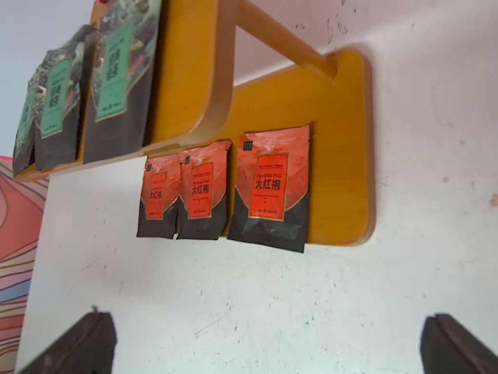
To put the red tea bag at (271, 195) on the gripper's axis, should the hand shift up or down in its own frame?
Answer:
Down
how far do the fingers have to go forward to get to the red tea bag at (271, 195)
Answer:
About 16 centimetres
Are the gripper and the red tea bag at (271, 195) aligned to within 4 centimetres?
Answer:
No
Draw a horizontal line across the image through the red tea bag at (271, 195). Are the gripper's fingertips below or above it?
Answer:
Below
